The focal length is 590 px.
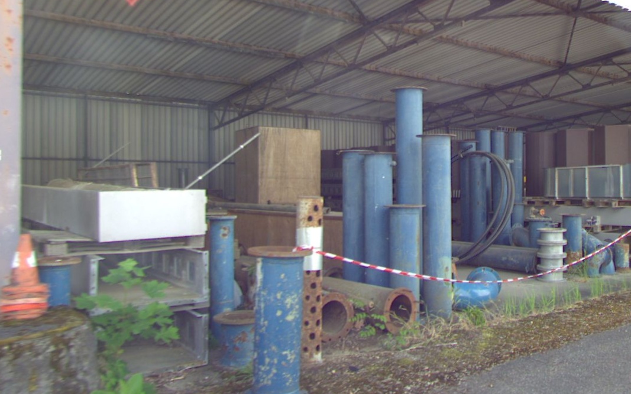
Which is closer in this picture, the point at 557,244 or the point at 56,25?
the point at 557,244

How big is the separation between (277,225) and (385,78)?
409 inches

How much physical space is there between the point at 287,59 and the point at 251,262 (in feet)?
29.3

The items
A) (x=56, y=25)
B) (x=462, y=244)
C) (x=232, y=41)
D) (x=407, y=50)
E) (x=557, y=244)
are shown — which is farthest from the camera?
(x=407, y=50)

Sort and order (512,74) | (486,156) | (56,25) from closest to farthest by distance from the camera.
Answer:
1. (486,156)
2. (56,25)
3. (512,74)

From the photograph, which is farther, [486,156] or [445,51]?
[445,51]

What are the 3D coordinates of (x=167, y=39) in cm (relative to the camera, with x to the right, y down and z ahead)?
(-339, -349, 1381)

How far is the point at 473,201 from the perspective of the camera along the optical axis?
10.9 meters

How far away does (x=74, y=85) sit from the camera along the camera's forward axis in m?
17.3

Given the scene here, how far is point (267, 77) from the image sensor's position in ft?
54.2

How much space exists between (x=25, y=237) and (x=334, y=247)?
4.69 metres

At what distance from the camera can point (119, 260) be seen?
6.01 meters

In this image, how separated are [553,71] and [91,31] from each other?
41.7ft

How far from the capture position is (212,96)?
19404 mm

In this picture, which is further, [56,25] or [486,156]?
[56,25]

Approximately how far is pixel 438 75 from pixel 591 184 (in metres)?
7.63

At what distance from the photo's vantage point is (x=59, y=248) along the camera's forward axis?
14.7 feet

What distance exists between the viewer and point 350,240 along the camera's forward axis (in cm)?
681

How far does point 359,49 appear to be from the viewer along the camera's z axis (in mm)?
15099

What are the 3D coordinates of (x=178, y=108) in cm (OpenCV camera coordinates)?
(-436, -275, 1928)

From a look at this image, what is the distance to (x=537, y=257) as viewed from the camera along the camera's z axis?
8.77 metres

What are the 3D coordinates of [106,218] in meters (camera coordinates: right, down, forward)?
(-1.49, 0.15, 4.42)

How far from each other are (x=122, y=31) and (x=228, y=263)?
6.86m
